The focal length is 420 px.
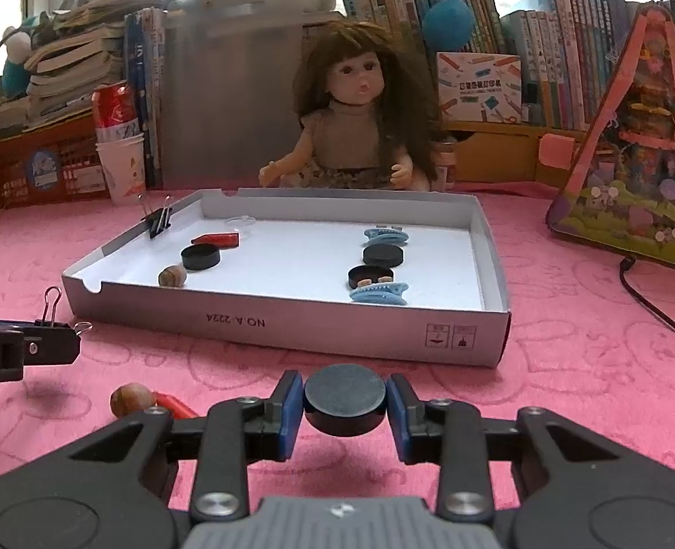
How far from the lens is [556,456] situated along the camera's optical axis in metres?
0.065

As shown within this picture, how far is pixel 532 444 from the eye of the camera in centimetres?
7.3

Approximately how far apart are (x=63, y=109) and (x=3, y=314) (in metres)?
0.437

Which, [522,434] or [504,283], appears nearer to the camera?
[522,434]

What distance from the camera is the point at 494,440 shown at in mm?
87

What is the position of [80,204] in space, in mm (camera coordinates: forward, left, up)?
(610, 427, 118)

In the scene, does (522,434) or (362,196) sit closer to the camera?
(522,434)

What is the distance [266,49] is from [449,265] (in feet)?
1.392

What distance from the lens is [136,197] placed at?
581 millimetres

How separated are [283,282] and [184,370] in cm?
11.6

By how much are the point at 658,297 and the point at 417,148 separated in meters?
0.315

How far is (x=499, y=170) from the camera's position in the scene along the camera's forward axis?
1.772ft

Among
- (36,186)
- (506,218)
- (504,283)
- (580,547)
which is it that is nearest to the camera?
(580,547)

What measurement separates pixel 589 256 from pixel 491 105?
0.272 meters

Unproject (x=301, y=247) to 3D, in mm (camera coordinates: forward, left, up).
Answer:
(380, 32, 24)

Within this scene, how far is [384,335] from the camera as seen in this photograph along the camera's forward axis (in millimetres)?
225

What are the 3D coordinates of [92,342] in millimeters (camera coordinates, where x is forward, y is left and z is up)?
(252, 166, -45)

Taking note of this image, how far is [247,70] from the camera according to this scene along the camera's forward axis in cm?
55.9

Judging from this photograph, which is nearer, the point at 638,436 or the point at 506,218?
the point at 638,436

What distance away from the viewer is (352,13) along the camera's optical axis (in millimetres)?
531

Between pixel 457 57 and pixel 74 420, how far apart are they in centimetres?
56.9

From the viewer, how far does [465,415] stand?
0.090 meters

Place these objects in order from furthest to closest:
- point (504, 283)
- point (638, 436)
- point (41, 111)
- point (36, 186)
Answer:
point (36, 186) → point (41, 111) → point (504, 283) → point (638, 436)
